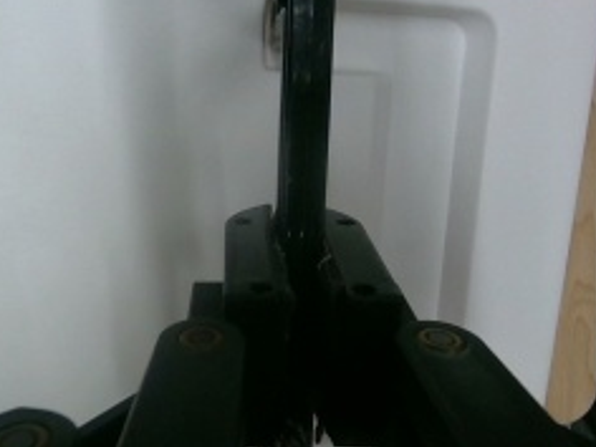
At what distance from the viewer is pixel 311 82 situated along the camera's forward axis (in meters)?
0.086

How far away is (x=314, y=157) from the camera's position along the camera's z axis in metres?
0.090

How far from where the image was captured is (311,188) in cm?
9.1

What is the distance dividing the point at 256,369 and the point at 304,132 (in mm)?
38

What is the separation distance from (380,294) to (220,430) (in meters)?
0.033

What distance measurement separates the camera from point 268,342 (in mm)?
80

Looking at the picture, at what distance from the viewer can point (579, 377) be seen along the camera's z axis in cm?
46.3

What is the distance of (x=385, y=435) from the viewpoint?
8.2 centimetres

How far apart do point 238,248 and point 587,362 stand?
0.454 meters

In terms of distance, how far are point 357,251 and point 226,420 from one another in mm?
42

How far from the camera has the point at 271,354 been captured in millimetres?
80

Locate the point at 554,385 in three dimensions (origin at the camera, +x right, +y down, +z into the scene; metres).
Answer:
(0.198, 0.127, 0.452)

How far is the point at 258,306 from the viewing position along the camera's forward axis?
7.9 centimetres

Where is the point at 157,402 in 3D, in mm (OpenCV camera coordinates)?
(-16, 20, 60)

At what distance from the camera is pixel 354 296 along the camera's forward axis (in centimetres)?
8.0

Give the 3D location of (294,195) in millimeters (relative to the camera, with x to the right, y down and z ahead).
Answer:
(-1, -5, 91)

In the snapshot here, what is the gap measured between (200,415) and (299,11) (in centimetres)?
5.9
